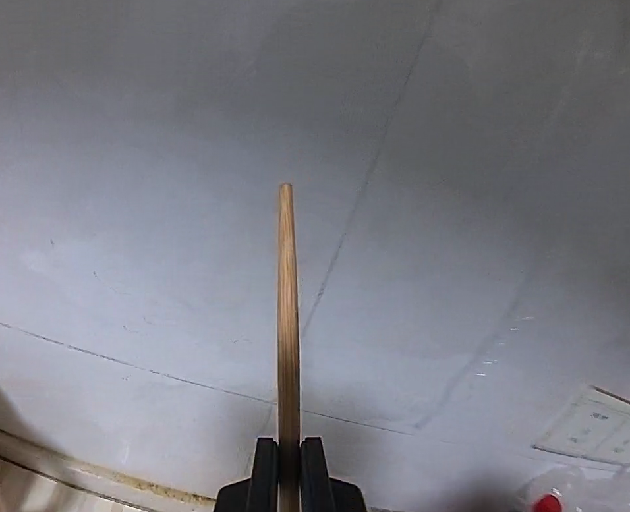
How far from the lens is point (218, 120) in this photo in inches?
7.90

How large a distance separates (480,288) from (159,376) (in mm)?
243

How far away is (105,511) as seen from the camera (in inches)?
13.50

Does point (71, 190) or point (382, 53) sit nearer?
point (382, 53)

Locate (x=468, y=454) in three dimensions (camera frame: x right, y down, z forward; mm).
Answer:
(148, 177, 323)

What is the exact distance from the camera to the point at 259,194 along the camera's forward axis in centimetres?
22.0

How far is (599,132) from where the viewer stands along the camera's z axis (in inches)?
7.54

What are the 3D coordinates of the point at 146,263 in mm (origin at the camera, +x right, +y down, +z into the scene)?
(-106, 2, 240)

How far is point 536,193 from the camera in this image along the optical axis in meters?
0.213

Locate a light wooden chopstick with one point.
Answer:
(287, 318)

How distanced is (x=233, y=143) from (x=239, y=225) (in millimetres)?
48

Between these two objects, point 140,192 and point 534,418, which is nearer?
point 140,192

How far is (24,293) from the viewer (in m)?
0.248

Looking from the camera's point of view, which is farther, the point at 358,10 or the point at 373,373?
the point at 373,373

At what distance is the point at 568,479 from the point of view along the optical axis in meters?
0.343

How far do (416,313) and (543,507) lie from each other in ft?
0.893

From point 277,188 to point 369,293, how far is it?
0.284 feet

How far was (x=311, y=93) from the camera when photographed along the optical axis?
19.5 centimetres
